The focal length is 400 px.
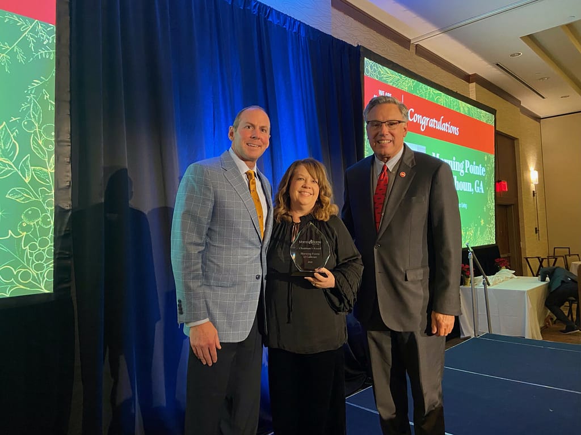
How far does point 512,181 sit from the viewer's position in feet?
23.4

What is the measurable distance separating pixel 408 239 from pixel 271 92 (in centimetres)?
159

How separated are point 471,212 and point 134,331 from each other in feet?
14.4

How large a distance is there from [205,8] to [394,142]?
4.81ft

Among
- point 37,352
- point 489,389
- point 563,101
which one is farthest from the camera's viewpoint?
point 563,101

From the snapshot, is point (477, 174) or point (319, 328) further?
point (477, 174)

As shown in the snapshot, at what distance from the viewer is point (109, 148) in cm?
188

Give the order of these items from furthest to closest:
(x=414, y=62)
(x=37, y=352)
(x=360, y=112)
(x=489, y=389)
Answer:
(x=414, y=62) > (x=360, y=112) > (x=489, y=389) > (x=37, y=352)

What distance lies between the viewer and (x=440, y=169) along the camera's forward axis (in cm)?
158

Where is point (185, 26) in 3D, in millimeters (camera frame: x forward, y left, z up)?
(2225, 577, 1053)

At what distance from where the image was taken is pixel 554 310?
432 cm

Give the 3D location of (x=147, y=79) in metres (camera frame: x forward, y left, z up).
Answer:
(2.05, 0.73, 0.71)

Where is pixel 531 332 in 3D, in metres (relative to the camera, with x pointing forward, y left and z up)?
(3.92, -2.34, -1.12)

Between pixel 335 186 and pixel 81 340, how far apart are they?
206 cm

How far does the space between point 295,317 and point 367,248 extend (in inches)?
17.5

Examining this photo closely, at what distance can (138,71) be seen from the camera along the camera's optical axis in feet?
6.61

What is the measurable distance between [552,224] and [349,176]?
324 inches

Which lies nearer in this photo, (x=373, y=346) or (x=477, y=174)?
(x=373, y=346)

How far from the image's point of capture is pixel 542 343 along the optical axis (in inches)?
135

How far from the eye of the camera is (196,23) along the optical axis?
90.2 inches

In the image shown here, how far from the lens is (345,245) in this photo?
150cm

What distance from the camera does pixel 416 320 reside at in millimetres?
1528

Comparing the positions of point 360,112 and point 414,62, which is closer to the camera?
point 360,112
